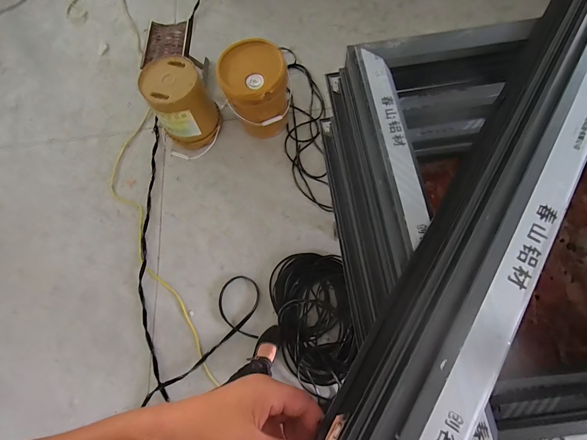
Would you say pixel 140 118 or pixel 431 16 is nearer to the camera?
pixel 140 118

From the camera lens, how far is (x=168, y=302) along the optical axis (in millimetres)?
1341

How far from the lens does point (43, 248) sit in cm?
138.6

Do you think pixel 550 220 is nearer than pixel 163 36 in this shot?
Yes

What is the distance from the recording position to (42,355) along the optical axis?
1261 mm

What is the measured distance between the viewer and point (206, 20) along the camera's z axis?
6.019 ft

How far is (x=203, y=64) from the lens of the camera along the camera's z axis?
173.4 cm

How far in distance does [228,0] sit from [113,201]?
1.459 meters

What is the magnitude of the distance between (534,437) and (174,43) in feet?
6.011

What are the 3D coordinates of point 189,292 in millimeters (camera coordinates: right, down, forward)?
(-486, 341, 1355)

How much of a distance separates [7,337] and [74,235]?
0.487 m

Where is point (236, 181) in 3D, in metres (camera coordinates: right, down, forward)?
(-0.302, -0.202, 1.522)

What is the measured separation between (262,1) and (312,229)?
1.538m

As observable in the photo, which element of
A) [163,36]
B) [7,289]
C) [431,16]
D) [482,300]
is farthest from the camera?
[431,16]

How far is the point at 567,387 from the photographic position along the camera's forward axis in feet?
1.354

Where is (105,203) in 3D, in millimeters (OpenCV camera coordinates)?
(-971, -87, 1497)

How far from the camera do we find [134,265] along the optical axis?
1.389 m

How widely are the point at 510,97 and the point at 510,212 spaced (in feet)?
0.604

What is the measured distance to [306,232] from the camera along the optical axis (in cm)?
141.4

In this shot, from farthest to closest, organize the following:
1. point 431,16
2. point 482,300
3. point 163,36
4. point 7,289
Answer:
point 431,16, point 163,36, point 7,289, point 482,300

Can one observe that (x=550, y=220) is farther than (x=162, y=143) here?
No

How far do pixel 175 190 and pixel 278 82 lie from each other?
2.438 feet

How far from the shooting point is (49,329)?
1.285 meters
